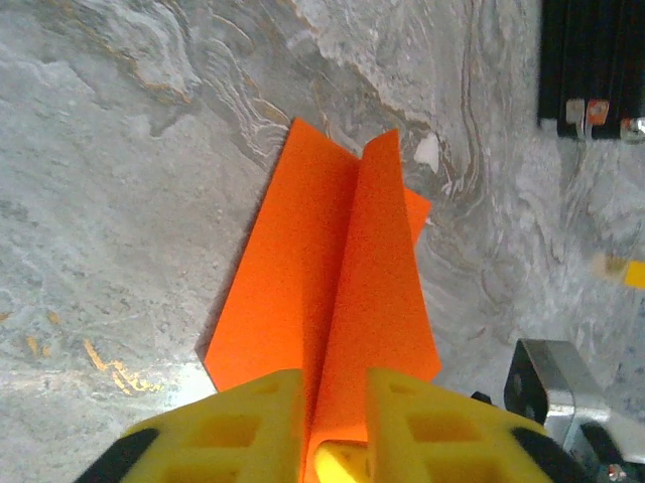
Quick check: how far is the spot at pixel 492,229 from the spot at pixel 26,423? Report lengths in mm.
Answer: Around 255 mm
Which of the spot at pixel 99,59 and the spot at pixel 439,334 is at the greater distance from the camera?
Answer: The spot at pixel 439,334
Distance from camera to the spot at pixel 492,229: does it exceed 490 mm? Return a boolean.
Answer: False
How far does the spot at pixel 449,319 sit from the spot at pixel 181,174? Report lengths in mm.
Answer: Around 193 mm
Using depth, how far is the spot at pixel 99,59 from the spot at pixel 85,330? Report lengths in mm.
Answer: Around 80 mm
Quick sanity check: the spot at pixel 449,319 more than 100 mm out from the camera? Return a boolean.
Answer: True
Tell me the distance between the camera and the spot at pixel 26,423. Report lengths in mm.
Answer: Around 118 mm
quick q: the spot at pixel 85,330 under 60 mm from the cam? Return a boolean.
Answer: False
